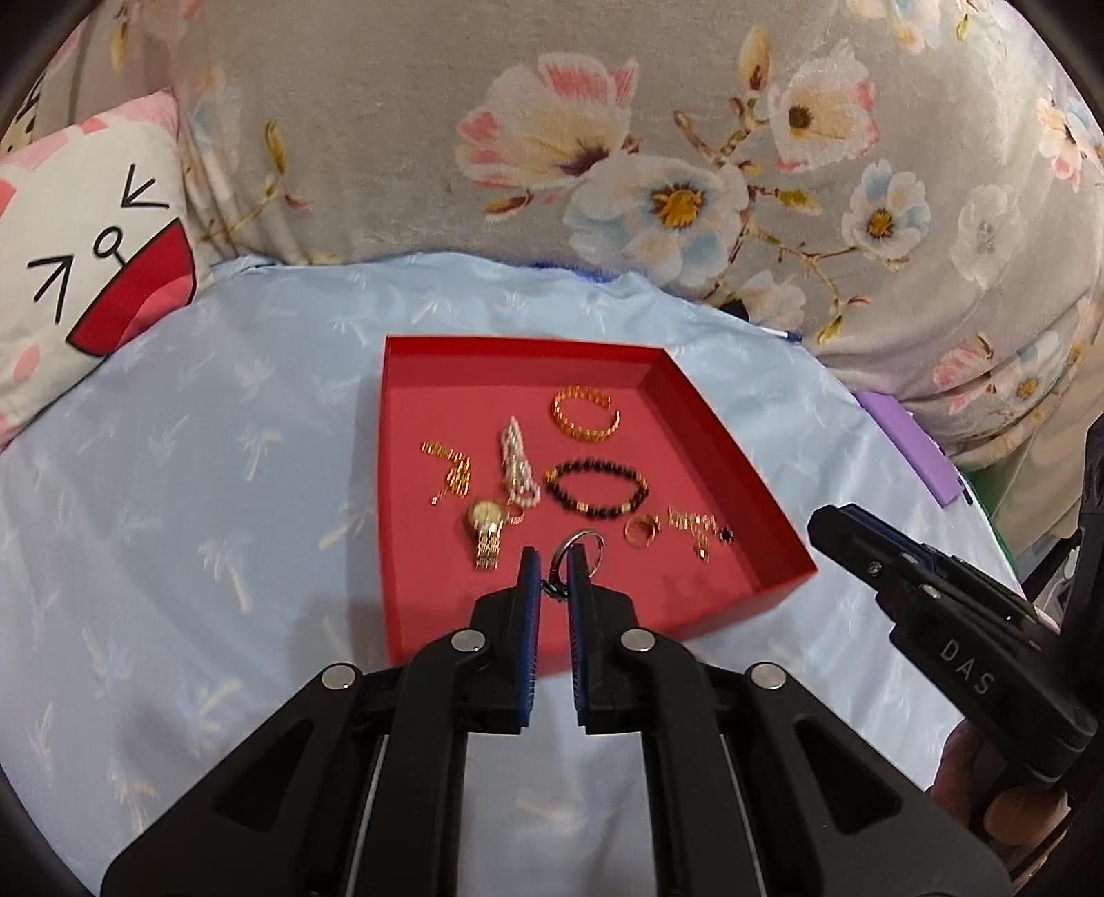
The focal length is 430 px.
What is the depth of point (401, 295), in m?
0.40
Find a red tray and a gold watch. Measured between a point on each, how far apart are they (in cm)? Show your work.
Red tray: pixel (731, 477), depth ≈ 29.3 cm
Gold watch: pixel (487, 526), depth ≈ 22.9 cm
Difference across the image ≈ 16.9 cm
Depth difference = 29.3 - 22.9 = 6.4 cm
Total distance = √(difference across the image² + depth difference²) = √(16.9² + 6.4²) = 18.1 cm
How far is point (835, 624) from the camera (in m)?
0.25
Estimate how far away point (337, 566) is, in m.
0.21
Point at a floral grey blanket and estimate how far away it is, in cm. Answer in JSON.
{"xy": [620, 139], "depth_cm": 36.1}
